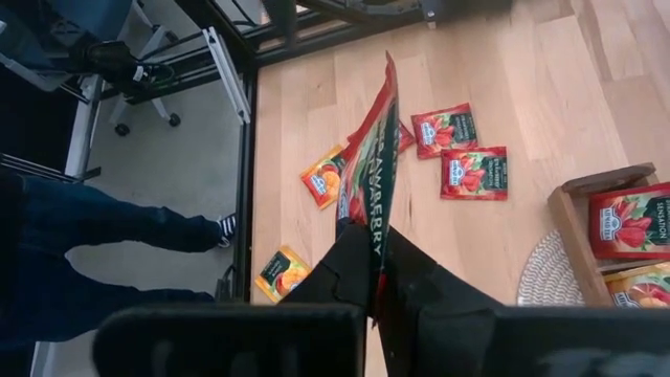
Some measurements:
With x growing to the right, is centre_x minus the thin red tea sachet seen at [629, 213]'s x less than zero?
yes

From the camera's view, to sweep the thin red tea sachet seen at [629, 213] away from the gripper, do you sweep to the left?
no

